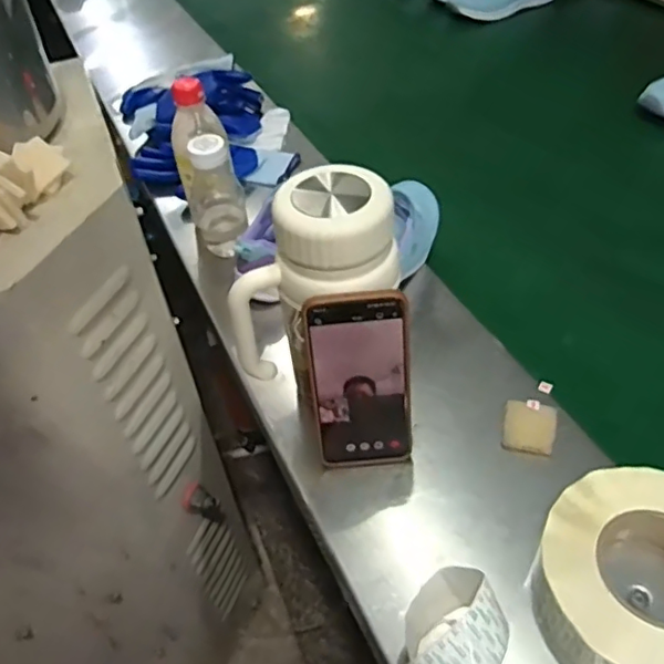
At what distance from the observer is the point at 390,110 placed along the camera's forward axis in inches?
40.48

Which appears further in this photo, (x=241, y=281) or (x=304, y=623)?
(x=304, y=623)

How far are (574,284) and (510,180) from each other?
0.745ft

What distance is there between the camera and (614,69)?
3.202ft

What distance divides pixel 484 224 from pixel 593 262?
5.74 inches

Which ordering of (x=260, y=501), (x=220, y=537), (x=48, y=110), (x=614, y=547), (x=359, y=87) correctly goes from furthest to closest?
(x=260, y=501) → (x=359, y=87) → (x=220, y=537) → (x=48, y=110) → (x=614, y=547)

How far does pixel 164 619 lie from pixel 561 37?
1.329 metres

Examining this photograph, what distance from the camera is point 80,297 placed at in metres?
0.523

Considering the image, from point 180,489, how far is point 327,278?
0.409 metres

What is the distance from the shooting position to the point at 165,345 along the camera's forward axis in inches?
25.99

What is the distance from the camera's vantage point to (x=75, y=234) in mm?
505

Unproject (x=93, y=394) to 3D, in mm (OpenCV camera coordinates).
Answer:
(-216, 57, 575)

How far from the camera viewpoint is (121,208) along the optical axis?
549 millimetres

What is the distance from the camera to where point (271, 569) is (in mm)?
1171

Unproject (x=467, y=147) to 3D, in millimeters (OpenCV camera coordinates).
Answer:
(202, -275, 946)

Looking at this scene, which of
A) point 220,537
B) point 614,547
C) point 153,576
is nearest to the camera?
point 614,547

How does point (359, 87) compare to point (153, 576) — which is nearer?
point (153, 576)

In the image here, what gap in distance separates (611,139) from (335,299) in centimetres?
68.4

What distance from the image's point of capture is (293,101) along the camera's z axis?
1.031 metres

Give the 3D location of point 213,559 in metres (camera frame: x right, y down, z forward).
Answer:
(-0.170, 0.324, 0.903)

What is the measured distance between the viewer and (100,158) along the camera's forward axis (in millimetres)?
578

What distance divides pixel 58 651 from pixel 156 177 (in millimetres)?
641
